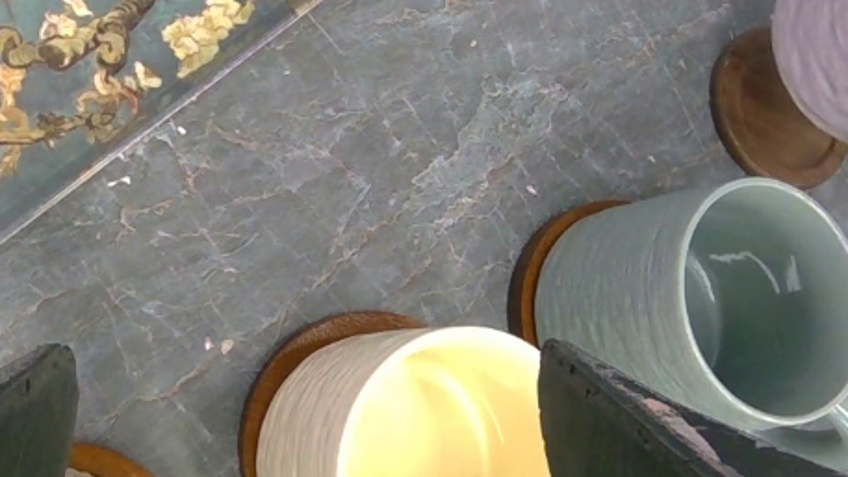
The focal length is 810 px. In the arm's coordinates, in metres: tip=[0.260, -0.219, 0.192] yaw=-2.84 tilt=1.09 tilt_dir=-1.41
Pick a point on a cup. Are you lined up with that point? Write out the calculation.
Cup: at (713, 268)
Spot straight below the gripper: (185, 390)
Offset right in the image ~ 0.224 m
Offset up in the image ~ 0.053 m
Image right, in the arm's axes = (cos(yaw), sin(yaw)) = (cos(-2.84), sin(-2.84)) = (-0.955, -0.297)
Image up, in the arm's axes = (-sin(yaw), cos(yaw)) = (0.297, -0.955)
Move = offset right * image right + offset up * image up = 0.224 * (-0.955, -0.297) + 0.053 * (0.297, -0.955) = (-0.198, -0.117) m
New position = tip + move = (0.260, -0.219) + (-0.198, -0.117) = (0.062, -0.336) m
Distance to move = sqrt((-0.198)**2 + (-0.117)**2) = 0.230 m
Lined up (within 0.02 m)? 0.230 >= 0.02, so no
